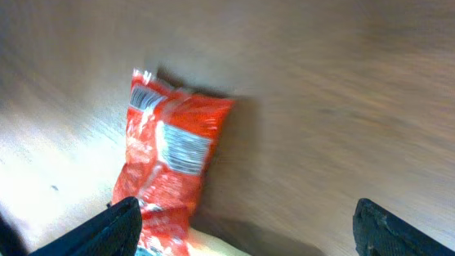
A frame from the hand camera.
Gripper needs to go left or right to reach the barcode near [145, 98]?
Left
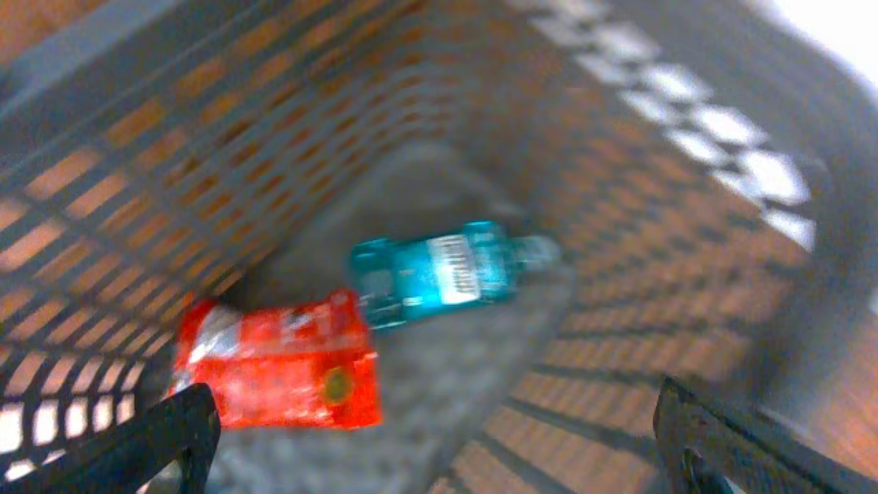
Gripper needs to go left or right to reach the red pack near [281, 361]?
Left
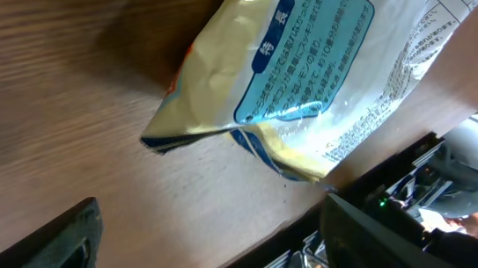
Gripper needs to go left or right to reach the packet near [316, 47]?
Right
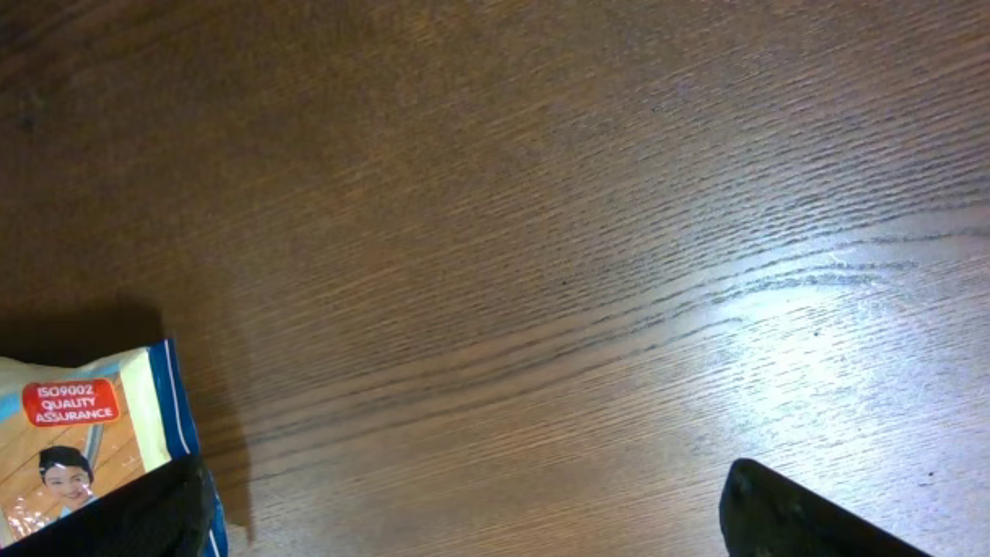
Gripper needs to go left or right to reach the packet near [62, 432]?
Left
